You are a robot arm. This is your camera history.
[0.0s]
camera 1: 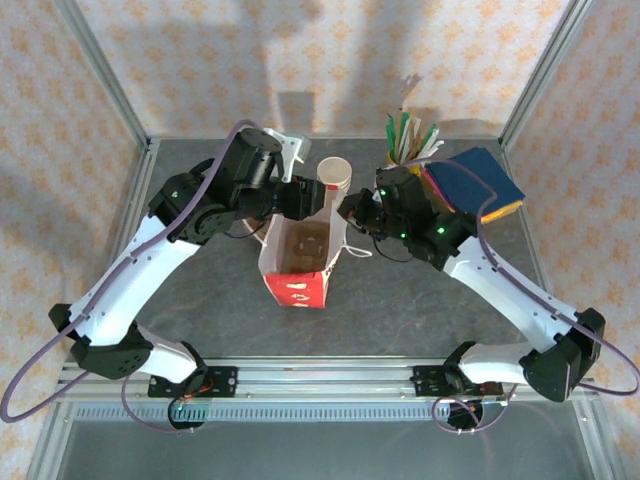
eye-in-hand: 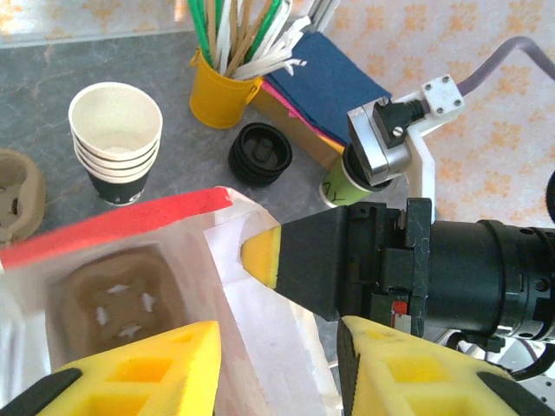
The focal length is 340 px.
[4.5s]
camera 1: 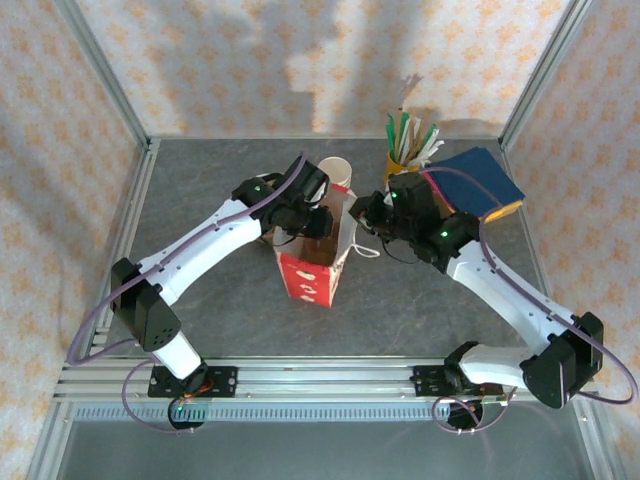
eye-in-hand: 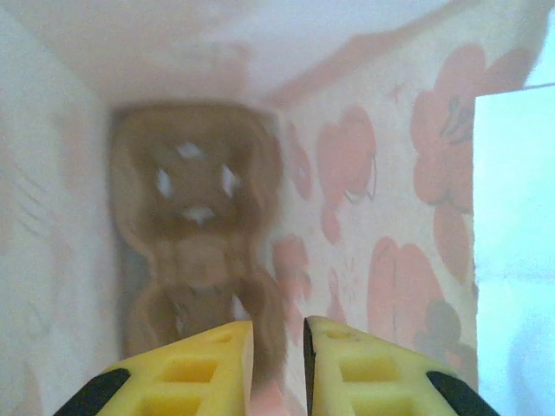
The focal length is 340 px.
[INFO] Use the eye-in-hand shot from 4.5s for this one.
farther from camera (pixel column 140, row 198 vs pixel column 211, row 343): pixel column 140, row 198
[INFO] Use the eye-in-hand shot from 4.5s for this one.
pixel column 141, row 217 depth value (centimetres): 26.7
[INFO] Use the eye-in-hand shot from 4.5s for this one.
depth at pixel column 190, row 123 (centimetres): 28.5
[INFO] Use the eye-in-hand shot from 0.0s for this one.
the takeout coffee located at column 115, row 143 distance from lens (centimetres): 37.6
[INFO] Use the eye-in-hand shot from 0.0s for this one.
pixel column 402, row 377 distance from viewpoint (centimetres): 7.1
